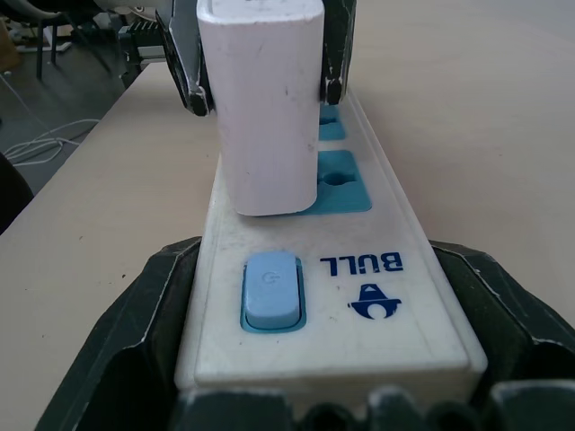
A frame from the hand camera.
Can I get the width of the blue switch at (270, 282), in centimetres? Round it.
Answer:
1 centimetre or so.
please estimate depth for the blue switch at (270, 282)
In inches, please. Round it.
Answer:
About 3 inches from the camera.
